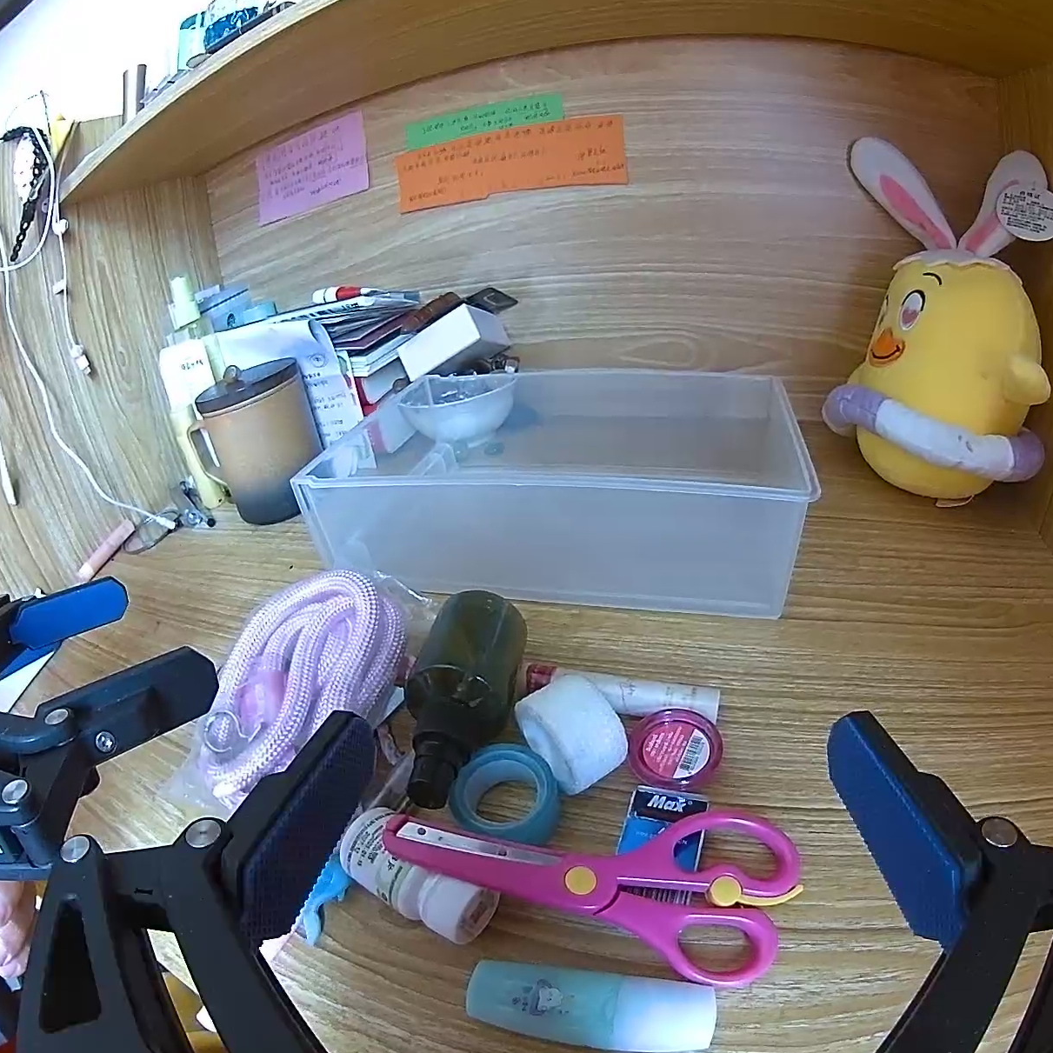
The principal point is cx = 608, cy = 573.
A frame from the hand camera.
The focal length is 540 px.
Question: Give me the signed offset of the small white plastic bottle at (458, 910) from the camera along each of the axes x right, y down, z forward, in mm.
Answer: (-41, 98, 128)

